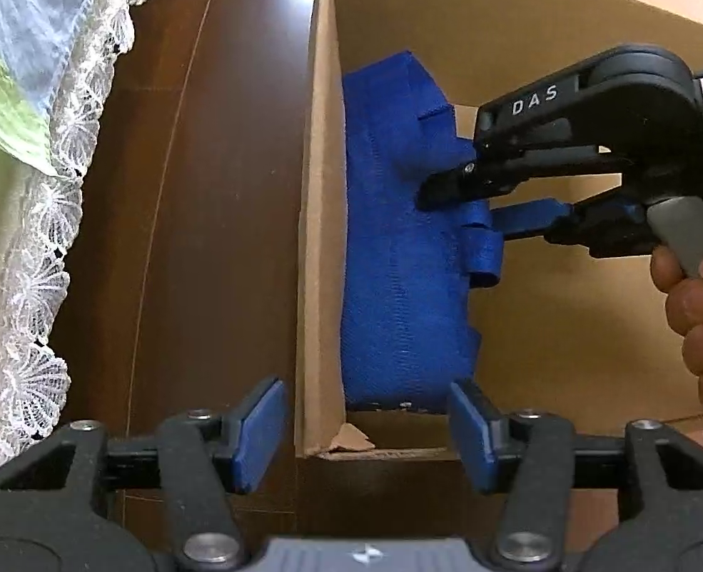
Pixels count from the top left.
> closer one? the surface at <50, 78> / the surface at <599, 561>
the surface at <599, 561>
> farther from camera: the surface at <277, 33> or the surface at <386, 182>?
the surface at <277, 33>
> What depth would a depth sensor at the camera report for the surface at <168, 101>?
478 mm
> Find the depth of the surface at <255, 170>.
471 mm
